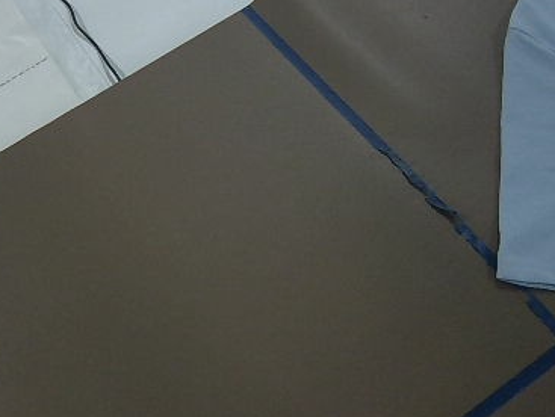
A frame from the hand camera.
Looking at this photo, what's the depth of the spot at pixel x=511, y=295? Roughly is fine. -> That's 52 centimetres.
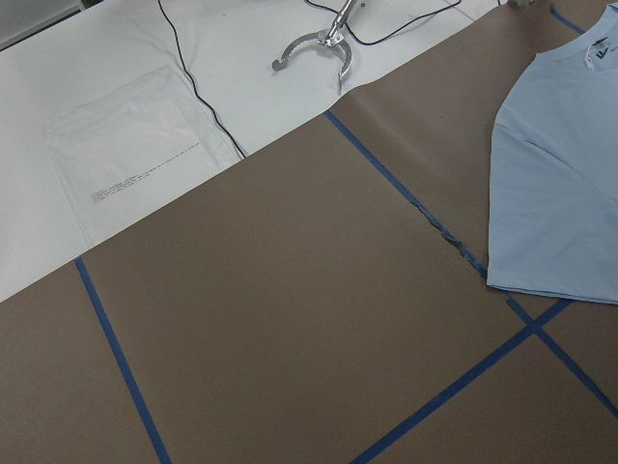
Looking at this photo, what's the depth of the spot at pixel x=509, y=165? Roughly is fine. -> That's 58 centimetres.
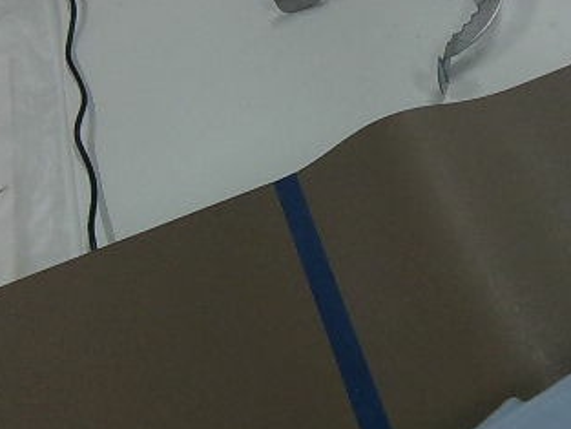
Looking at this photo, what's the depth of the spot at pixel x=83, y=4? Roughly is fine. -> That's 65 centimetres.
